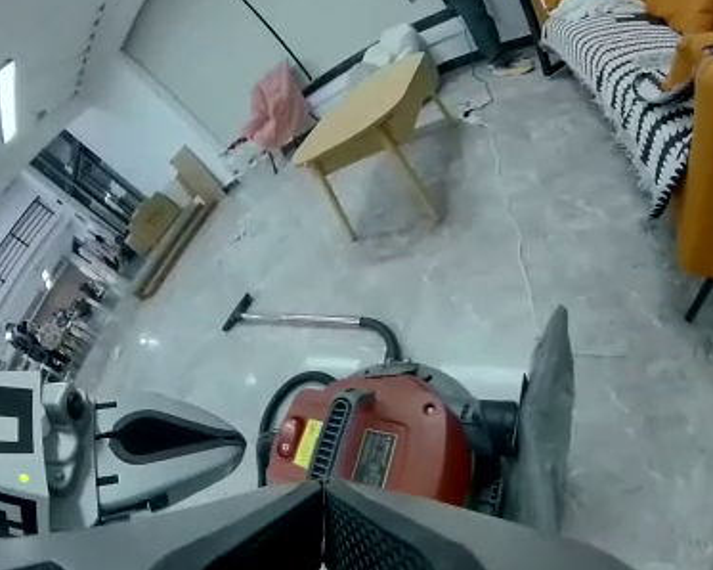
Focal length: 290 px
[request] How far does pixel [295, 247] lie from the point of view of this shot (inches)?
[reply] Somewhere near 66.7 inches.
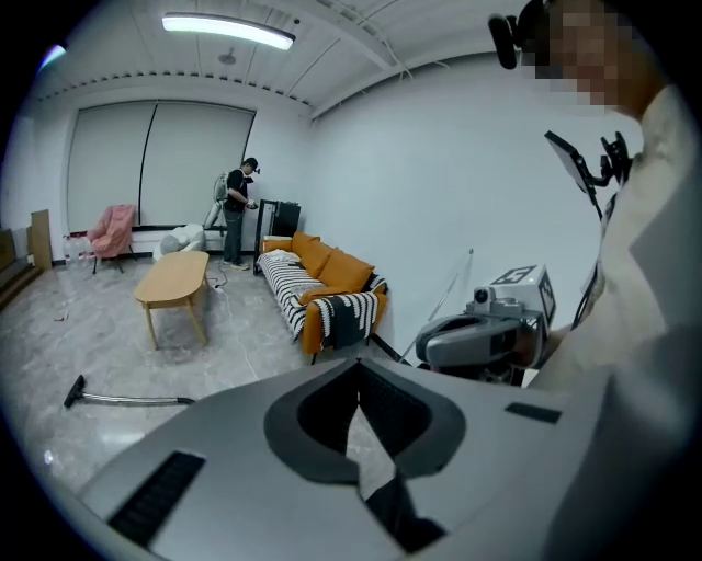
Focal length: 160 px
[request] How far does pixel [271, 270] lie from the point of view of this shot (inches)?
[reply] Somewhere near 65.7 inches.
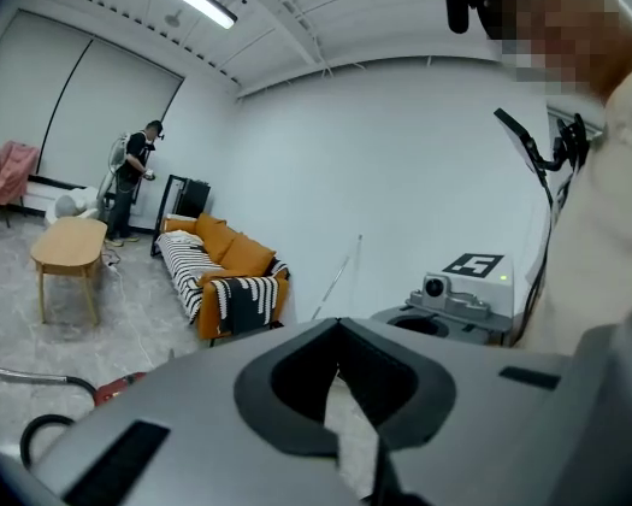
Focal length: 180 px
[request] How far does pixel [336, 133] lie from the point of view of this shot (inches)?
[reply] Somewhere near 55.3 inches.
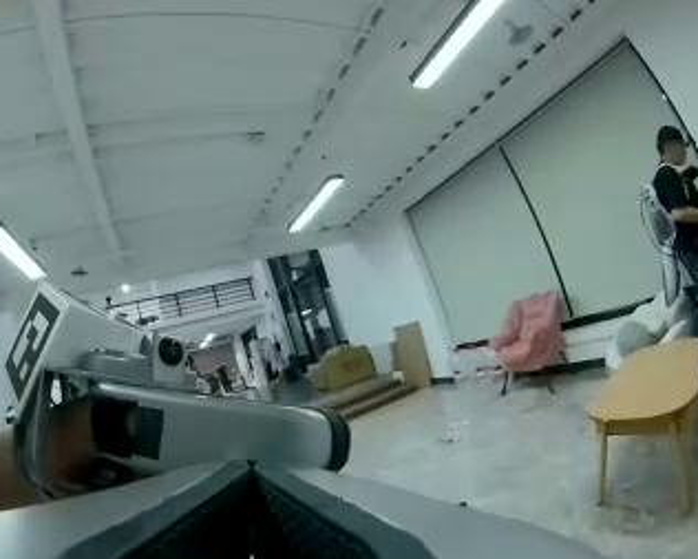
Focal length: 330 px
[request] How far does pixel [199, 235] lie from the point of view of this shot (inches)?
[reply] Somewhere near 156.9 inches.
